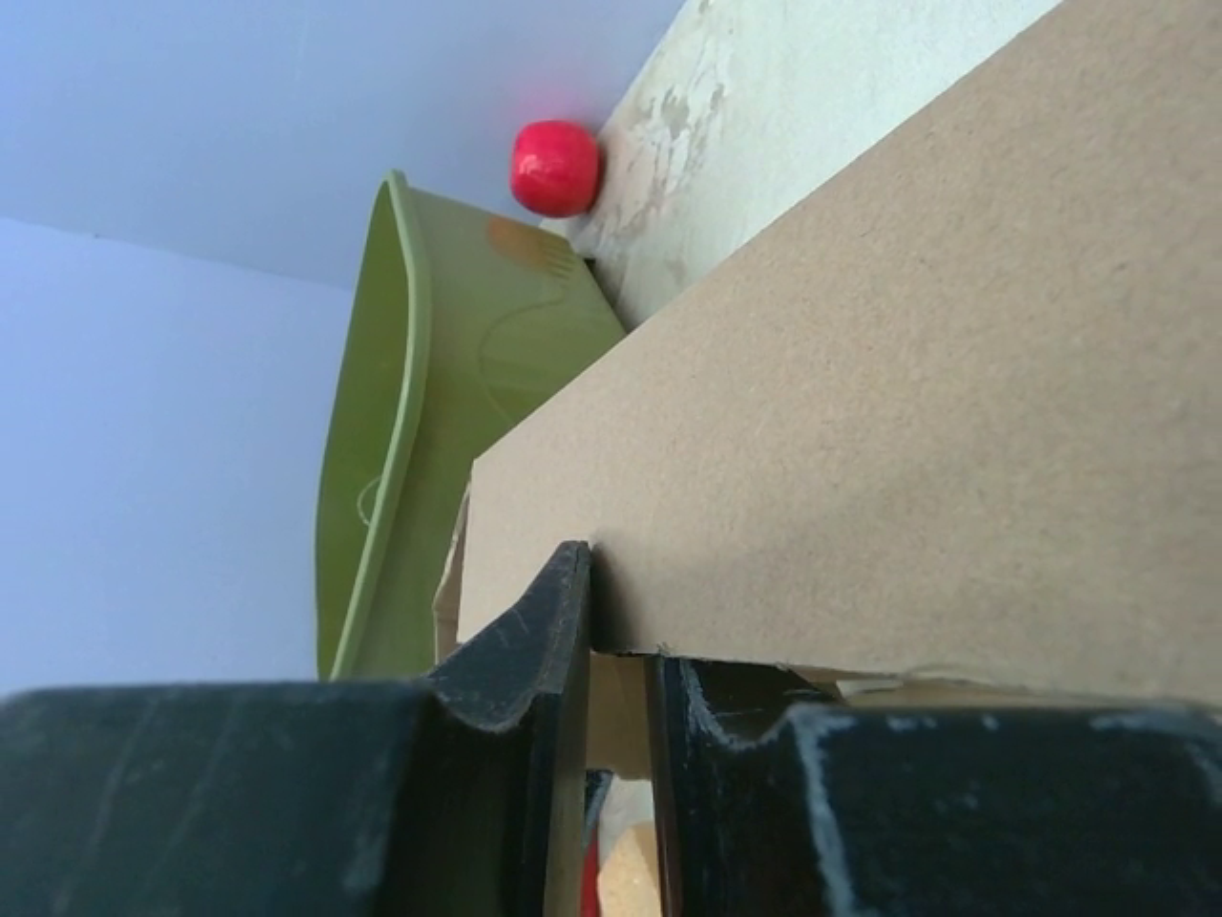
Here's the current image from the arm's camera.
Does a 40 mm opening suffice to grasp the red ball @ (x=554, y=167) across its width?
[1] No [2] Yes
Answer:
1
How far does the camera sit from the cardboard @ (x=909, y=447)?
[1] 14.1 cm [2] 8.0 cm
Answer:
2
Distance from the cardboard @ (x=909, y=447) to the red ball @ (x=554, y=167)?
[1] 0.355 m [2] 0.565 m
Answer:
2
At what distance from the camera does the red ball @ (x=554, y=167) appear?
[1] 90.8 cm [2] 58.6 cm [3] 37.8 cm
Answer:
2
